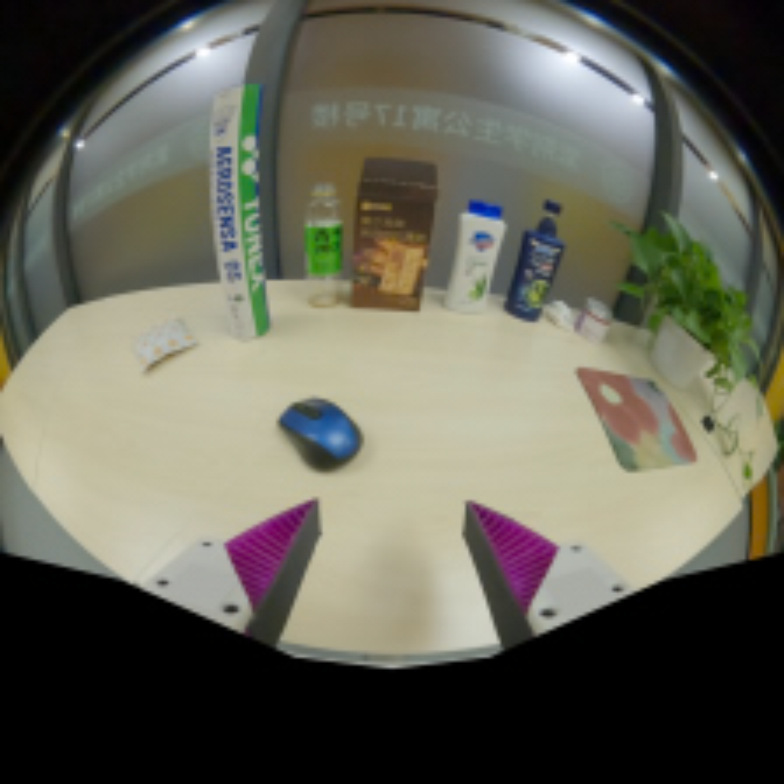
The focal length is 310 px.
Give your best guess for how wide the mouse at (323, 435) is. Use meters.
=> Roughly 0.053 meters.
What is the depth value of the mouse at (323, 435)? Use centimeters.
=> 27.0 centimeters from the camera.
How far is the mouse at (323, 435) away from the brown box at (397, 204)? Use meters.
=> Around 0.337 meters, point to point.
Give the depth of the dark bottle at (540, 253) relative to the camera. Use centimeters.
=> Looks like 44.4 centimeters.
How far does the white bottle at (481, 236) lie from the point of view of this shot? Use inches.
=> The depth is 16.9 inches.
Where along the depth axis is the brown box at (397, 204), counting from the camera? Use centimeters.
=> Roughly 38.5 centimeters from the viewpoint.
